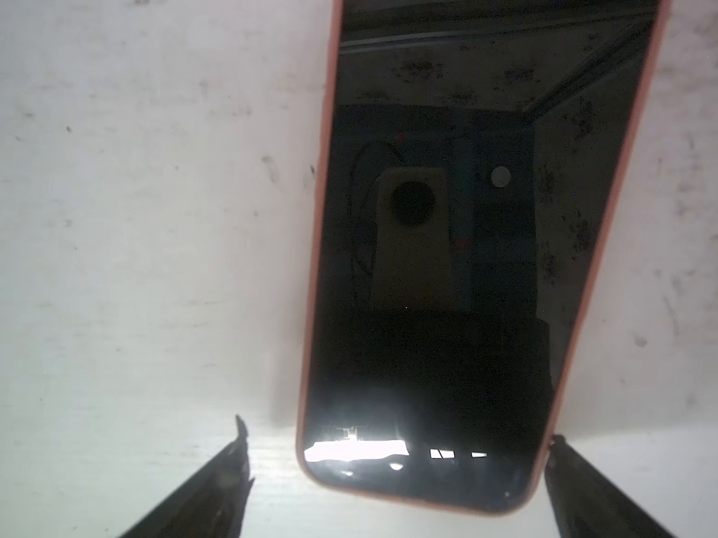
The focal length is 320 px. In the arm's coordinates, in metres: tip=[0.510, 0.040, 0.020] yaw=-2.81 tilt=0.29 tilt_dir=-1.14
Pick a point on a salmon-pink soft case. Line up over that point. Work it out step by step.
Salmon-pink soft case: at (468, 253)
Where the gripper would land: (393, 457)
Gap right in the image ≈ 0.020 m
Gap up in the image ≈ 0.058 m
Image right, in the arm's axes = (cos(yaw), sin(yaw)) = (cos(-2.81), sin(-2.81)) = (-0.946, -0.326)
Image up, in the arm's axes = (-sin(yaw), cos(yaw)) = (0.326, -0.946)
Move = gap right * image right + gap up * image up = 0.020 * (-0.946, -0.326) + 0.058 * (0.326, -0.946) = (0.000, -0.061) m
Target = tip + move = (0.510, 0.040) + (0.000, -0.061) = (0.510, -0.021) m
Distance to move = sqrt(0.000^2 + (-0.061)^2) = 0.061 m
Lined up already (within 0.02 m)? 0.061 >= 0.02, so no
